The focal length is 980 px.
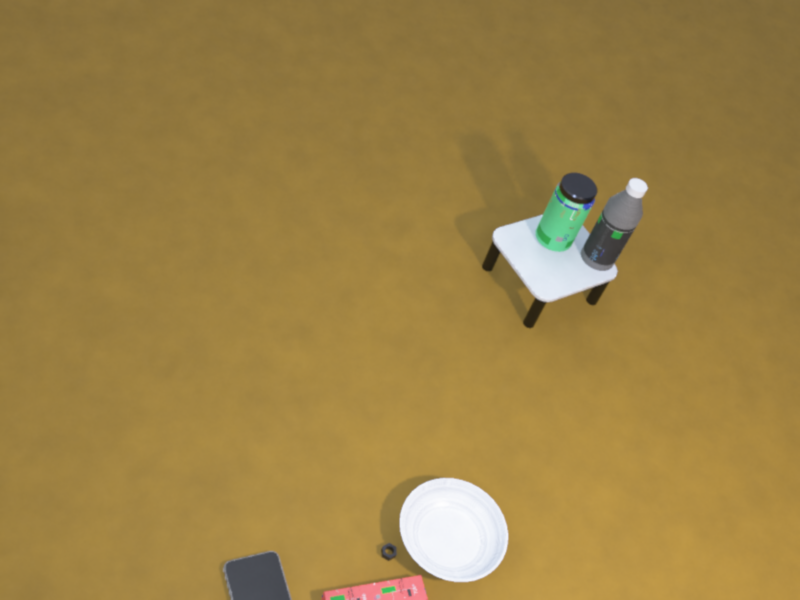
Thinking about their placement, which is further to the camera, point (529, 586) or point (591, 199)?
point (591, 199)

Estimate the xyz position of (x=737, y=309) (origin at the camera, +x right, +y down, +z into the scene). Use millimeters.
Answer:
(615, 17, 1787)

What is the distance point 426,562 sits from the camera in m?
1.330

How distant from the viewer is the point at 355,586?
4.195 feet

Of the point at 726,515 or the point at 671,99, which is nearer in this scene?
the point at 726,515

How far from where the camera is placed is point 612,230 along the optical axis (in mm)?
1579

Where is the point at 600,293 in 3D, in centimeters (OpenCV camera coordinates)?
(34.5, -1.1, 168.9)

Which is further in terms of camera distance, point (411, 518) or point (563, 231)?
point (563, 231)

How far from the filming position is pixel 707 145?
2077 mm

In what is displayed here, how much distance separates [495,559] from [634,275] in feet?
2.184

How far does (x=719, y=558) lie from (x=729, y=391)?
320 millimetres

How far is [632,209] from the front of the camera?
1.550 metres

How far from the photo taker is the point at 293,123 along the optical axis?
1.839 m

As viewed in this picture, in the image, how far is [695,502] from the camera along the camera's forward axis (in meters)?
1.503

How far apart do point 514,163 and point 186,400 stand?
2.717 feet

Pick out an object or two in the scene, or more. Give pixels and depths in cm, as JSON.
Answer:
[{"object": "jar", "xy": [566, 212], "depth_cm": 157.9}]

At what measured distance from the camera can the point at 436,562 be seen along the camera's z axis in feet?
4.404

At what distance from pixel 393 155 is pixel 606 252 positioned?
1.518 feet
